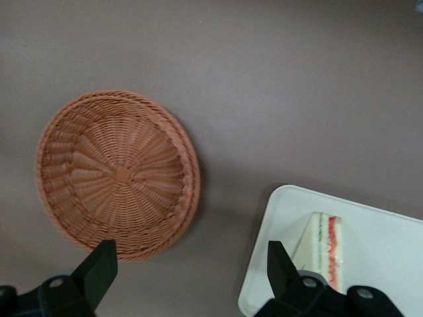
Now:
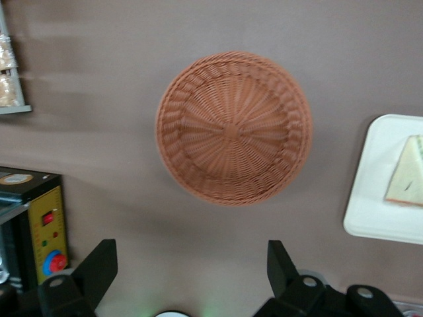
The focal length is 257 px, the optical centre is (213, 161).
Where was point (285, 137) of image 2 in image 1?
[180, 191]
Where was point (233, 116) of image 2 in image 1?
[126, 159]
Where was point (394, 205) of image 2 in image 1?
hidden
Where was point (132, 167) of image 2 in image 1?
[16, 196]
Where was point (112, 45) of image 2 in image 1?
[15, 63]
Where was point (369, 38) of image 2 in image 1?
[274, 102]
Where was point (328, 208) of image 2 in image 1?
[224, 280]
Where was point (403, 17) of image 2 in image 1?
[307, 88]
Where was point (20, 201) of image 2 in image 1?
out of view
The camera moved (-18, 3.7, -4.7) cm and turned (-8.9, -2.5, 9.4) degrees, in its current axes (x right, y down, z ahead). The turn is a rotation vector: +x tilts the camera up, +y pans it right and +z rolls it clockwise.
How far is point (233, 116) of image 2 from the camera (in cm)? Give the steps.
Match in image 1: (126, 159)
Lens distortion: small
Without the rotation = (126, 159) rotated by (8.9, 2.5, -9.4) degrees = (135, 133)
Parallax in x = 135 − 233 = -98 px
Pixels from centre = 135 − 213 = -78 px
Depth = (focal length × move right − pixels from centre × move ahead) / parallax = (257 × (-18) − (-78) × (-4.7)) / (-98) = (-4626 − 366.6) / (-98) = -4992.6 / (-98) = 50.9 cm
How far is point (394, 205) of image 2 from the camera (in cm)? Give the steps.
Match in image 1: hidden, so can't triangulate
Depth ≈ 53.7 cm
